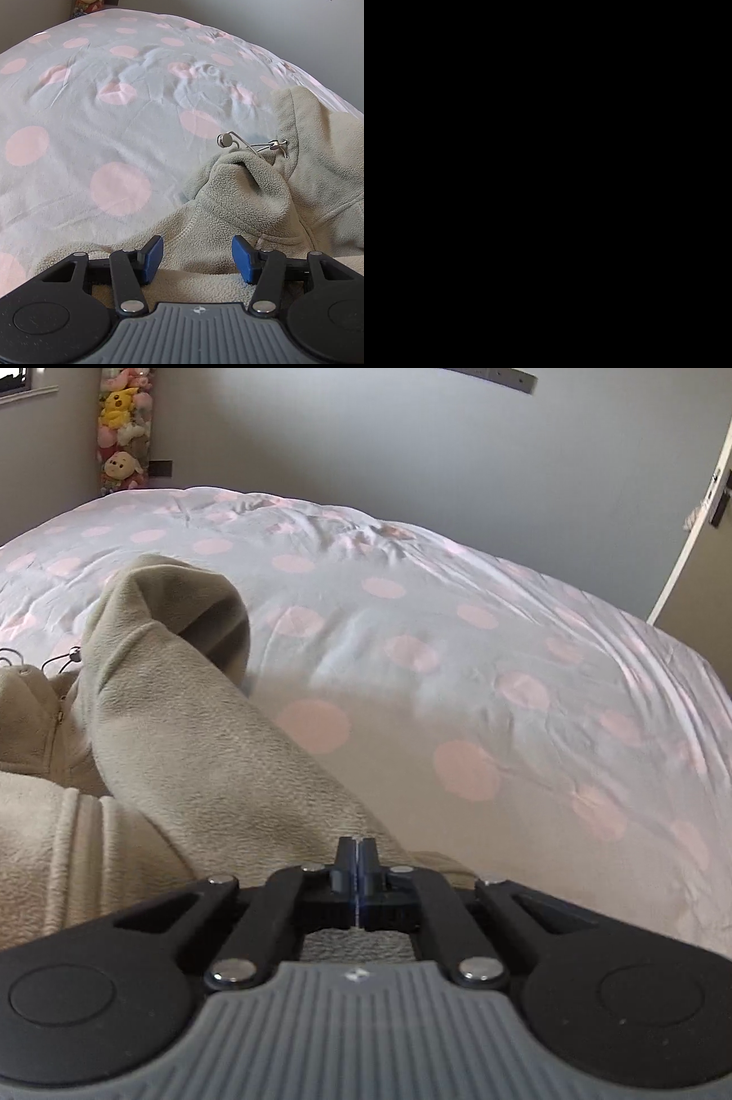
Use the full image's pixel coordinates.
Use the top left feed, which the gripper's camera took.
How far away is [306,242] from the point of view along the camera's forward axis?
0.213 meters

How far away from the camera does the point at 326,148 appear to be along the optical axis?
222 millimetres

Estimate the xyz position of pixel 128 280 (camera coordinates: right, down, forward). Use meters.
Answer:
(-0.020, 0.036, 0.077)

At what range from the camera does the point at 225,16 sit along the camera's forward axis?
4.237 ft

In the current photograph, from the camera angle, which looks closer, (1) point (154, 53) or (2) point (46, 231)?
(2) point (46, 231)

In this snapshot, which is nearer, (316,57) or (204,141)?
(204,141)

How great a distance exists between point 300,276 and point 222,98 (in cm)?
40.6

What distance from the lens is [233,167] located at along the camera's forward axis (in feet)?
0.670

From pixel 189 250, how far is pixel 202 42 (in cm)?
67.7

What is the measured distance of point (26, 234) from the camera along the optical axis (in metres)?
0.194

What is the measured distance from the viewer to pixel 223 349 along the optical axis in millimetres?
44

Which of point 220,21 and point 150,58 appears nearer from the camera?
point 150,58

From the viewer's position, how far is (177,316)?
57 millimetres

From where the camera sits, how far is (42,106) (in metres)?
0.300

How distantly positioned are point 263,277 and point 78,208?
8.28 inches

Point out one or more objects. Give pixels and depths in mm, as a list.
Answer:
- beige-grey fleece hoodie [318, 179]: 231 mm

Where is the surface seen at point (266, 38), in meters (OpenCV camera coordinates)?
(0.596, -1.059, 1.325)

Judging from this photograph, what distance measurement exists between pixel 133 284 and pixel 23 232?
19.6cm
